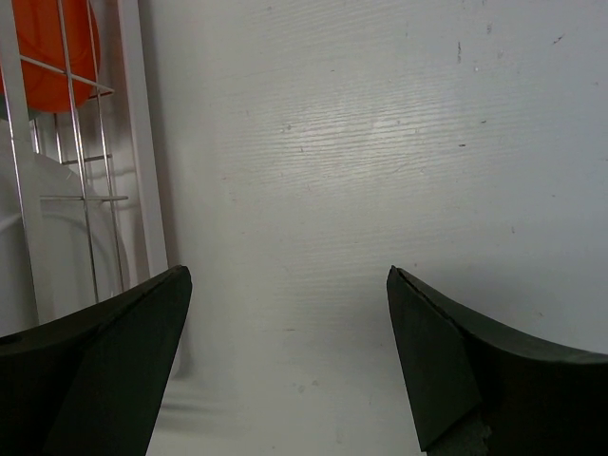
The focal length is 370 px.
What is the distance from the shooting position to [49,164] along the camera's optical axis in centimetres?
26.1

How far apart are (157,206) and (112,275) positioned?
7.2 cm

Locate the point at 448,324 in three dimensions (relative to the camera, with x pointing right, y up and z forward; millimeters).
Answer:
(35, -22, 89)

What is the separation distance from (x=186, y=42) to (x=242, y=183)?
13.9 centimetres

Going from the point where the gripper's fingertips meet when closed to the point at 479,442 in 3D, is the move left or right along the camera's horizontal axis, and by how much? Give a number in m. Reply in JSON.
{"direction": "right", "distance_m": 0.042}

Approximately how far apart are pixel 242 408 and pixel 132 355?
0.293m

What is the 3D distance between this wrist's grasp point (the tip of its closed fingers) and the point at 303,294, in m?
0.183

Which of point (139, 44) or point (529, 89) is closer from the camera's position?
point (529, 89)

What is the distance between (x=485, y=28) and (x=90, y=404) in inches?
12.56

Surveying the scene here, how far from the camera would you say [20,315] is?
0.218 meters

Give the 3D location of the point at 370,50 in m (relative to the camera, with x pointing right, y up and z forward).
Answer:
(0.053, 0.144, 0.292)

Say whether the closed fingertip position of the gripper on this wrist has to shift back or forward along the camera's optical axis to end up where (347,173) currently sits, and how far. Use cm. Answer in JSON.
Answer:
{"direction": "forward", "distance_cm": 15.8}

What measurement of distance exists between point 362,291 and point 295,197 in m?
0.098

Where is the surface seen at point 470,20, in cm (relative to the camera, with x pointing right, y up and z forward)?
(12.2, 15.6, 27.0)

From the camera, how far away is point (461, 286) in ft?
0.953

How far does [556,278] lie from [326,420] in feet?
0.733

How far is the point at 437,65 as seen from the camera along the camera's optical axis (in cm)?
27.9

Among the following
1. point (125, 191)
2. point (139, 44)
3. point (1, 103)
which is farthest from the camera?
point (125, 191)

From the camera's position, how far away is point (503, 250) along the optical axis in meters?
0.279

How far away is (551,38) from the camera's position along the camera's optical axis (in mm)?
257

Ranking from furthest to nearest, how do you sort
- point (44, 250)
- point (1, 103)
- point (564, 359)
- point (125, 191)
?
point (125, 191) > point (1, 103) > point (44, 250) > point (564, 359)

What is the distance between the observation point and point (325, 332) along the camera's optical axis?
0.327m

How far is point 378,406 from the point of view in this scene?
320 mm

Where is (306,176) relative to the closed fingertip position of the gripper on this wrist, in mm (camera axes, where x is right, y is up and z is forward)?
(8, 65, 168)

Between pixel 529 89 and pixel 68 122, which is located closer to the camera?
pixel 529 89

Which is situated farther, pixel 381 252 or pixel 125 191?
pixel 125 191

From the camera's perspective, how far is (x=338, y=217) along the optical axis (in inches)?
12.31
